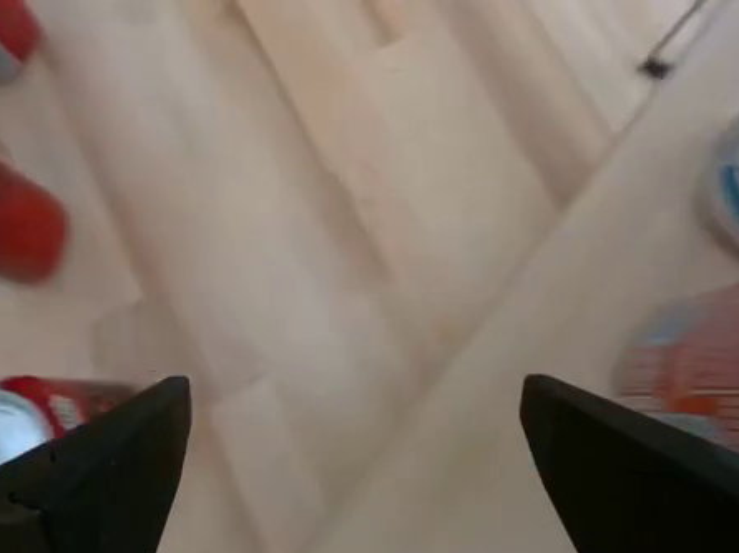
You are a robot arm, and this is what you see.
**Question:** Measure the gap from the fingertips to the red can located at (22, 412).
**Answer:** 15.5 cm.

